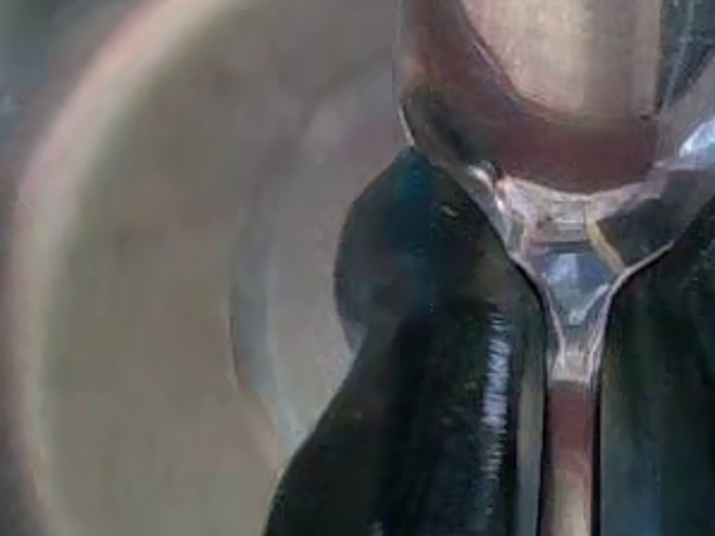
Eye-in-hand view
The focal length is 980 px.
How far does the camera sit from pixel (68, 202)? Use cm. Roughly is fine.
Around 15 centimeters.
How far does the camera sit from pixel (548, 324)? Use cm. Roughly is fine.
Around 8 centimeters.
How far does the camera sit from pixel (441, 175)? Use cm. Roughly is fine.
Around 10 centimeters.
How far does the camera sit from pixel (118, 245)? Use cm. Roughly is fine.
Around 14 centimeters.
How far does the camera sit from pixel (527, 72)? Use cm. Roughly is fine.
Around 10 centimeters.
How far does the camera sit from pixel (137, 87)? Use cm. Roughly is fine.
Around 15 centimeters.
